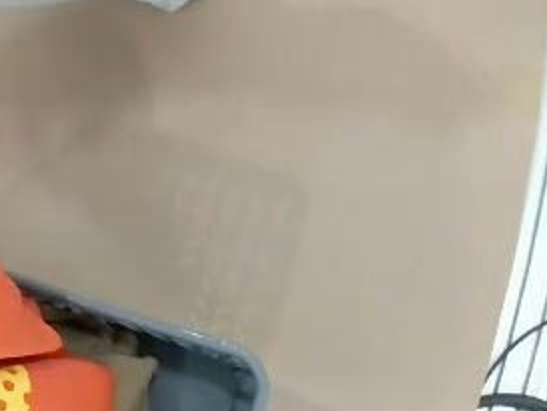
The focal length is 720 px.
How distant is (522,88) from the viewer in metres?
0.562

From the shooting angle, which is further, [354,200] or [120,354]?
[354,200]

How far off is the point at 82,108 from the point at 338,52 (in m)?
0.202

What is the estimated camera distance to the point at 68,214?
519 millimetres

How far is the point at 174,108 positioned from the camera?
53.8 centimetres

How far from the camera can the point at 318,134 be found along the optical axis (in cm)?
54.2

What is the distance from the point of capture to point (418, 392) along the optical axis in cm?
51.3

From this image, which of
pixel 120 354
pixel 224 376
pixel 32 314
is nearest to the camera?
pixel 32 314

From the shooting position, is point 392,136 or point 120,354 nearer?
point 120,354

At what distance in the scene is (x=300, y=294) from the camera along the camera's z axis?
520mm

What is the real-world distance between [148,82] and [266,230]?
14.4 centimetres

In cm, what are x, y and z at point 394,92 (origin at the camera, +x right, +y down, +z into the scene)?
(9.5, -8.7, 55.3)

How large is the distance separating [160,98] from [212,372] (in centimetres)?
20.7

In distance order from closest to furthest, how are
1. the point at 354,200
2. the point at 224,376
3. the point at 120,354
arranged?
1. the point at 120,354
2. the point at 224,376
3. the point at 354,200

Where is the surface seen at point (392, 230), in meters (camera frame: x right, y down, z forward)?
(0.089, 0.018, 0.533)

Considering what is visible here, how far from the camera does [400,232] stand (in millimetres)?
534

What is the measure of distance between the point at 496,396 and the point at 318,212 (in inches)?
10.95

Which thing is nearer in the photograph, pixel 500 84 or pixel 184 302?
pixel 184 302

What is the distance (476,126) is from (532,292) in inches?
8.34

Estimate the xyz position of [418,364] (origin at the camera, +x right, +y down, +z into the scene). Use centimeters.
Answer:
(10.8, 11.4, 51.7)

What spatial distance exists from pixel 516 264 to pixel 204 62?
1.178 feet

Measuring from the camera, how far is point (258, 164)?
0.535 metres

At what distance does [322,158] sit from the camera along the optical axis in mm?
539
